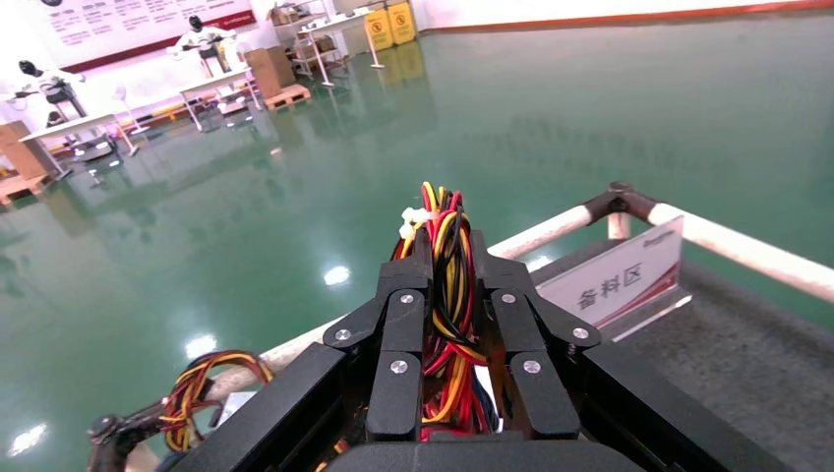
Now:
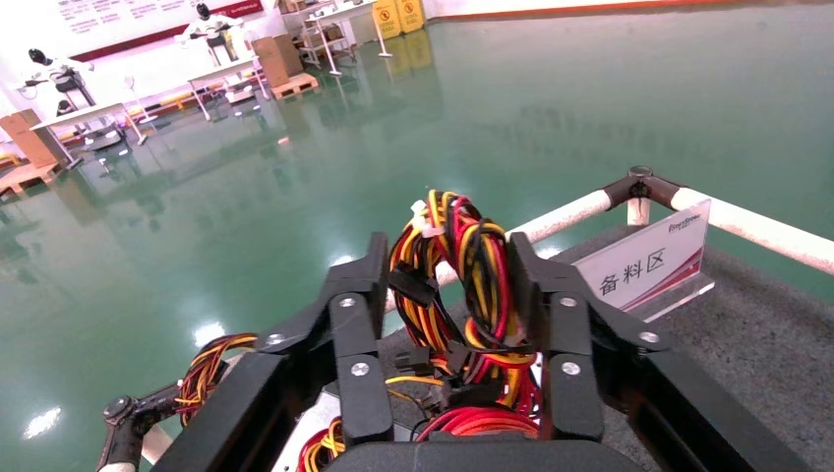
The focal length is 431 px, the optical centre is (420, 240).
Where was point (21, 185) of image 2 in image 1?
[9, 197]
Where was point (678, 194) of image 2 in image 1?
[655, 209]
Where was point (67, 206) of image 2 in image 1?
[56, 217]
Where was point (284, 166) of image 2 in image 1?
[277, 177]
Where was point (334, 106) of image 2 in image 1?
[327, 117]
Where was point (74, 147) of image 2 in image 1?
[64, 158]
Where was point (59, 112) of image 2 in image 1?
[49, 123]
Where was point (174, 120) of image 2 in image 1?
[166, 131]
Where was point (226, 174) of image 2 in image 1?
[218, 185]
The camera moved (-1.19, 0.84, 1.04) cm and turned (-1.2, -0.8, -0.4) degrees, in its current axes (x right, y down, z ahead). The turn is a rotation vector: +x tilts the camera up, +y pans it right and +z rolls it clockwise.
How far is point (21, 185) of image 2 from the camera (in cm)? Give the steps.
Same point in image 1: (9, 197)
Lens distortion: small
Without the rotation = (9, 197) rotated by (1.2, 0.8, 0.4) degrees = (20, 186)
Shift in x = 20 - 21 = -1 px, too small to triangulate
Depth ≈ 564.0 cm
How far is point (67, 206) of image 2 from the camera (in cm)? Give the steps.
Same point in image 1: (56, 217)
Lens distortion: small
Without the rotation = (56, 217) rotated by (1.2, 0.8, 0.4) degrees = (66, 206)
Shift in x = 66 - 67 = -1 px, too small to triangulate
Depth ≈ 472.7 cm
